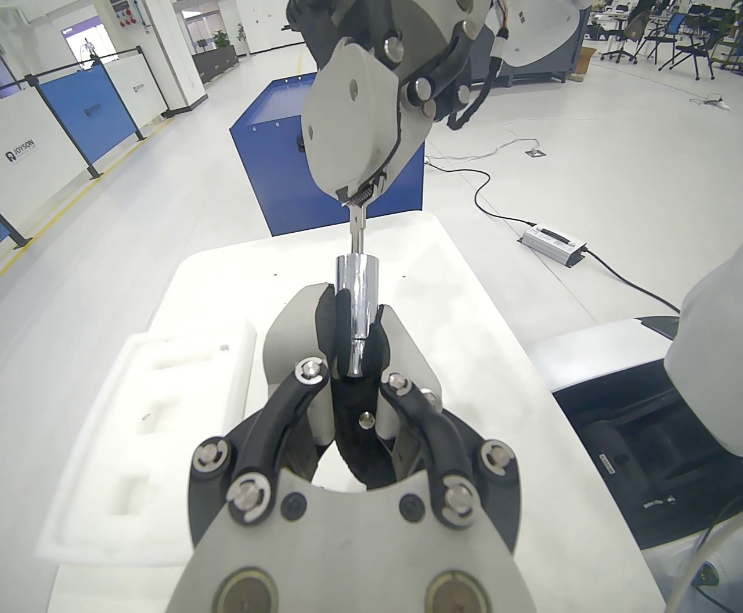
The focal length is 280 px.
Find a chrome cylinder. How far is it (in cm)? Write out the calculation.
Location: (357, 271)
Edges: (357, 252), (357, 377)
Size in pixels = 377 - 252 = 125 px
Physical size: about 5.3 cm
Depth = focal length * physical size / size in pixels = 280 * 5.3 / 125 = 11.9 cm
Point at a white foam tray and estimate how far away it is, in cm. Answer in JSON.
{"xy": [169, 392], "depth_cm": 36.9}
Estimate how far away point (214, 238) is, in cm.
181.9
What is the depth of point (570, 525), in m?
0.24
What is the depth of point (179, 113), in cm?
476.7
